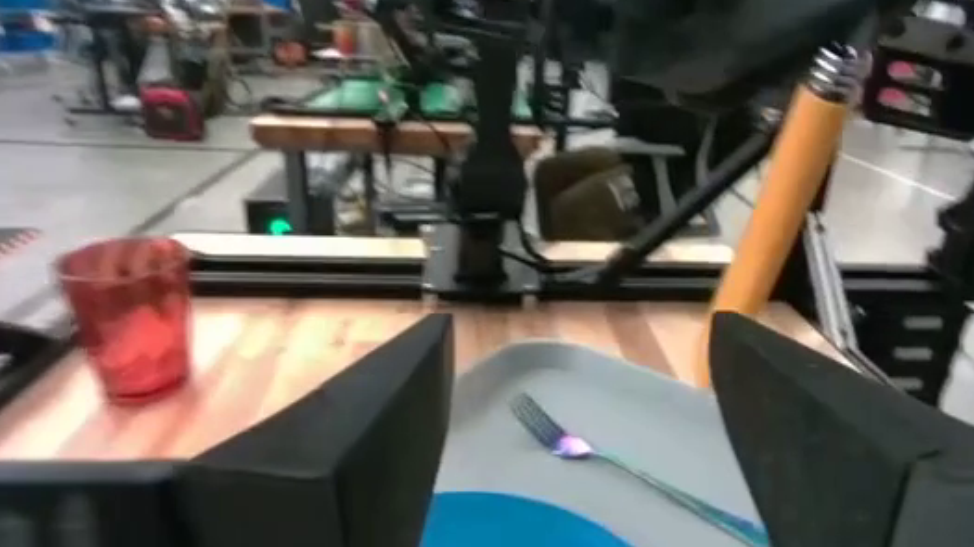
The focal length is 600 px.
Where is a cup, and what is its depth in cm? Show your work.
Position in the image: (125, 275)
Edges: (121, 239), (131, 402)
Size in the image = sqrt((131 - 121)**2 + (402 - 239)**2) = 163 px
Physical size ~ 13.2 cm
Depth = focal length * physical size / size in the image = 600 * 13.2 / 163 = 48.6 cm
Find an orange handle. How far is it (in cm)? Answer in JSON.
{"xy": [804, 178], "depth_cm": 18.5}
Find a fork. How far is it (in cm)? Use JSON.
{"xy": [564, 444], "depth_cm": 45.2}
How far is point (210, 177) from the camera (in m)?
3.881
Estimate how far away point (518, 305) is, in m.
0.682
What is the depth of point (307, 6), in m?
5.380
